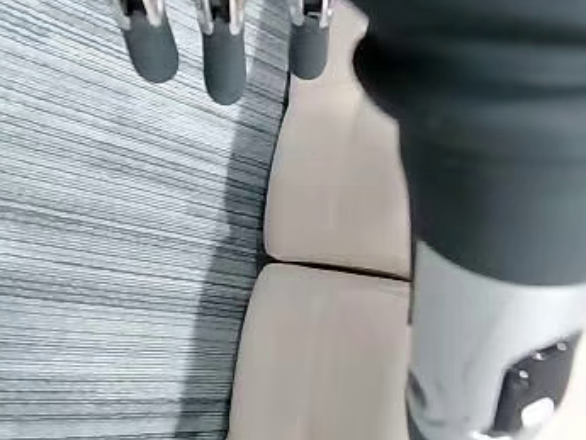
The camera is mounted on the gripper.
1. Find the depth of the point at <286, 77>. Give it in mm.
753 millimeters, roughly.
2. The point at <226, 366>: more than 1200 millimeters from the lens or not?
no
3. distance from camera to the point at <104, 24>, in mm?
609 millimeters.
4. Tell me how far into the scene the point at <566, 270> sits, measured from the camera. Give it in mm.
74 millimeters or so.
5. Check: the point at <318, 279> nearer than 300 millimeters to camera?
no
6. For the log: distance between the point at <318, 279> and the point at <320, 24>, in mm?
My estimate is 430 millimeters.
